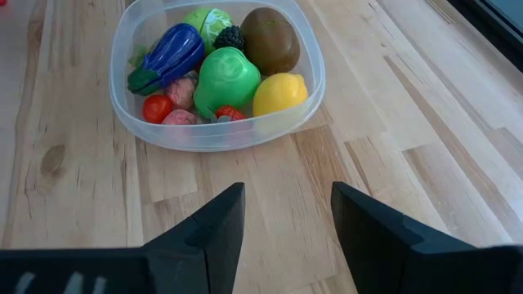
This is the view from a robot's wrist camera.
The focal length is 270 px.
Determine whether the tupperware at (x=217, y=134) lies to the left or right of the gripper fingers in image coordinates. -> left
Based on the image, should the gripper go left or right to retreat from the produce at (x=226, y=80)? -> right
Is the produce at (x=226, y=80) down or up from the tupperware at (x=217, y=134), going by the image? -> up
